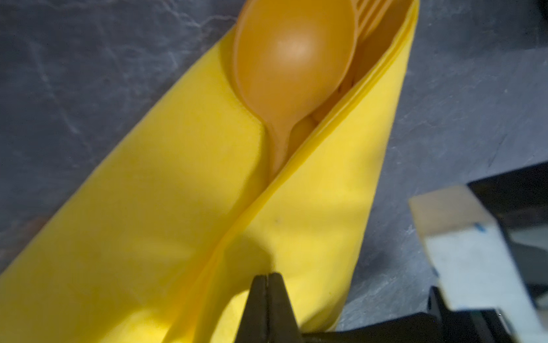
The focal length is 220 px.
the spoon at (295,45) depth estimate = 0.069 metres
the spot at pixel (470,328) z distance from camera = 0.115 metres
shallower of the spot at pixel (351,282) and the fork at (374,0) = the fork at (374,0)
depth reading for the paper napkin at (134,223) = 0.072 metres
